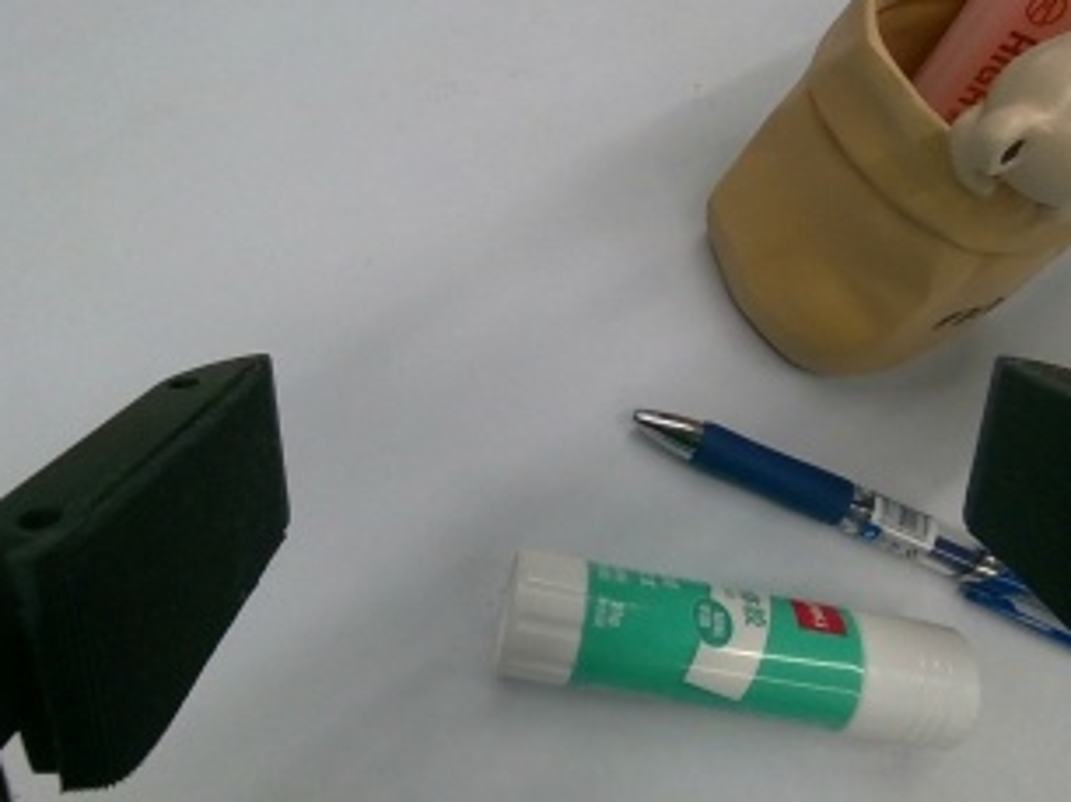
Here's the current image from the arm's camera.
(1) After turning the picture upside down, would the blue pen seen at (x=810, y=492) end up nearer the bottom edge than the green glue stick seen at (x=862, y=674)?
Solution: yes
(2) Which has less clearance from the photo's top edge, the blue pen seen at (x=810, y=492) or the green glue stick seen at (x=862, y=674)?
Solution: the blue pen
